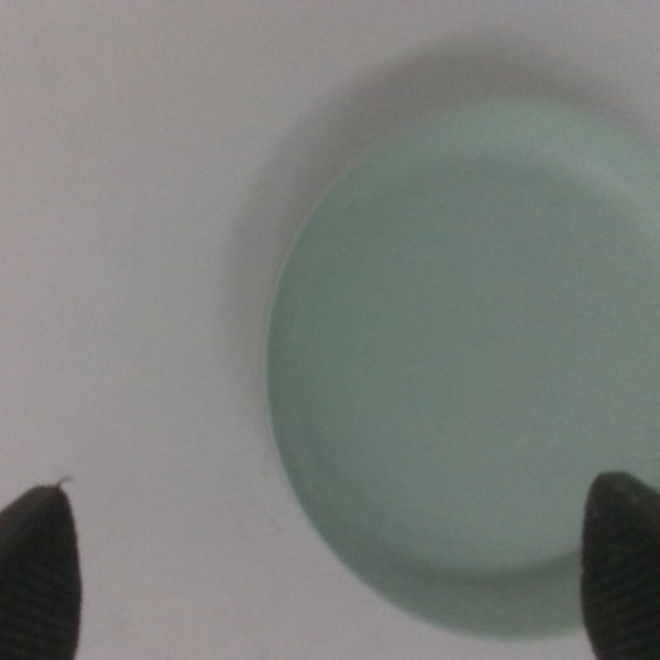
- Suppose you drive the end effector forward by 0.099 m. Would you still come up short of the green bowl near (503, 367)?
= Yes
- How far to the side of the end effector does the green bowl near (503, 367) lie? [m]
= right 0.073
